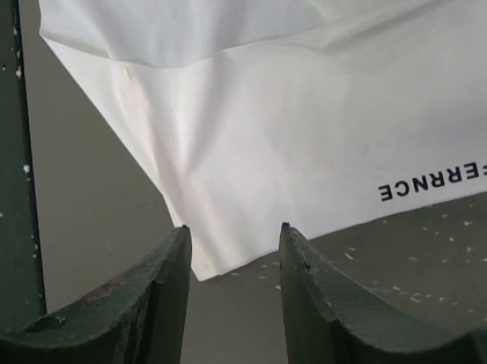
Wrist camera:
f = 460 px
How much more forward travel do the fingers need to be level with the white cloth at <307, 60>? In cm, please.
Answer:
The white cloth at <307, 60>: 10.6 cm.
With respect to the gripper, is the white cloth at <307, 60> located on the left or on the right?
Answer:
The white cloth at <307, 60>? right.
